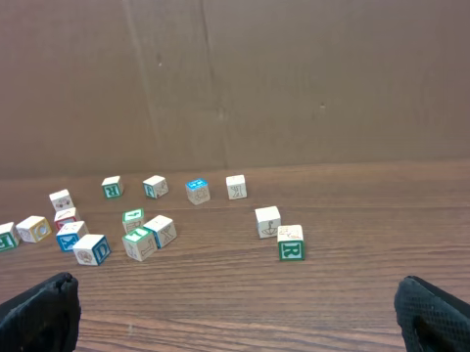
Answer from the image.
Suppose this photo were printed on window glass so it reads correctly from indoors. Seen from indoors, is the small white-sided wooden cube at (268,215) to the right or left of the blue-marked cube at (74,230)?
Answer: right
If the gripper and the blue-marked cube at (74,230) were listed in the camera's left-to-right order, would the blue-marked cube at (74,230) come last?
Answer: no
